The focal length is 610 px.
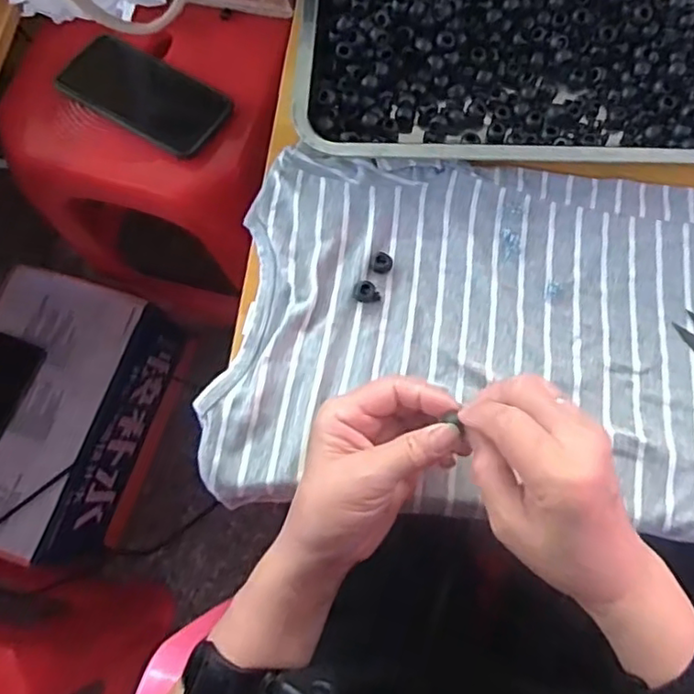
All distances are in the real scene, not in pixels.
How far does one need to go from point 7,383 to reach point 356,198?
23.10 inches

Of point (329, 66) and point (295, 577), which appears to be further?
point (329, 66)

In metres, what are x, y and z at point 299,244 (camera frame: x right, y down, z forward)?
(-0.034, -0.078, 0.453)

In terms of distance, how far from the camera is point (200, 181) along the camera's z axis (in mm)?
587

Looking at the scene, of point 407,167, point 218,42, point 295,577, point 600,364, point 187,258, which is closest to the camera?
point 295,577

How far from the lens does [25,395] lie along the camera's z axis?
825 mm

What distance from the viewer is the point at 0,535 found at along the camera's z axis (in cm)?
77.9

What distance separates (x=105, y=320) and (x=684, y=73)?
722 mm

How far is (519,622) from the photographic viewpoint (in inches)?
21.18

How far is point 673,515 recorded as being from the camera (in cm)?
39.1

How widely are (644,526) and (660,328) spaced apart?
0.132m

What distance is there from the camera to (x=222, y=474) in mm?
430

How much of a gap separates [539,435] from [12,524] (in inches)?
27.06

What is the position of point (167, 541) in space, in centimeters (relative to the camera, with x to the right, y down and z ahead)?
(-24.8, 26.8, 94.7)

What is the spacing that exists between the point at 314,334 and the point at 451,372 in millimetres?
100

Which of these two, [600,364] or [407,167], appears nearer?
[600,364]

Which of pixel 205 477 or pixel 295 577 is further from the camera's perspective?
pixel 205 477

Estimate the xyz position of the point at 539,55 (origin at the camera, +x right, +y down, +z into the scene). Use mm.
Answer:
(156, -235, 456)

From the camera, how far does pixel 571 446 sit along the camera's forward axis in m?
0.309

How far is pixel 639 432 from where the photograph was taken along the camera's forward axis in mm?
401

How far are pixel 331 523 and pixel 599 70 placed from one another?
1.282 feet

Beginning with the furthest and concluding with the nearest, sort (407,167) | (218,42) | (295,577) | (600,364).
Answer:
(218,42) > (407,167) > (600,364) > (295,577)

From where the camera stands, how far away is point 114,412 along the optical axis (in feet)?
2.717
